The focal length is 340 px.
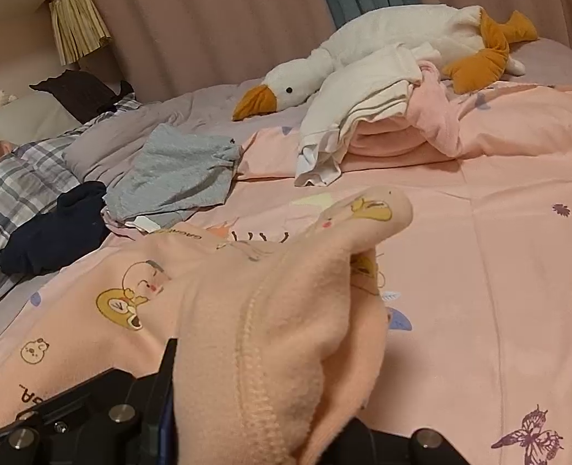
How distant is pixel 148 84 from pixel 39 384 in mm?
1671

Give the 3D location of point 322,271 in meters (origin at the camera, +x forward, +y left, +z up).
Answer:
(0.077, -0.009, -0.009)

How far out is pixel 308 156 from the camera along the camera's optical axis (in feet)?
1.815

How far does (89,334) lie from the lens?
126 millimetres

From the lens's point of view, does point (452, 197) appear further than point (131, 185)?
No

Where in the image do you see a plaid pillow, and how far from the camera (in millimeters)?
(6, 202), 658 millimeters

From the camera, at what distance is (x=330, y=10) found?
43.60 inches

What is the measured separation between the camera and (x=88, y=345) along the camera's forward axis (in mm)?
122

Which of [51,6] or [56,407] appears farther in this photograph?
[51,6]

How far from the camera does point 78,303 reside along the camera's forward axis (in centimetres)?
13.8

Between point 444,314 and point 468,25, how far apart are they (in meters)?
0.725

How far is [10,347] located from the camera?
0.392 meters

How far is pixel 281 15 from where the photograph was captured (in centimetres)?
117.3

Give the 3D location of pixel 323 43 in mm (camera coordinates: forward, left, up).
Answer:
(921, -136, 577)

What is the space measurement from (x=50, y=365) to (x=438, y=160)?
53.1 cm

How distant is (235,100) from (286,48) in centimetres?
36.1

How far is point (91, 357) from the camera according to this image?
119 mm

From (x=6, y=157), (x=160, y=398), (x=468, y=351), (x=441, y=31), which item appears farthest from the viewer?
(x=6, y=157)
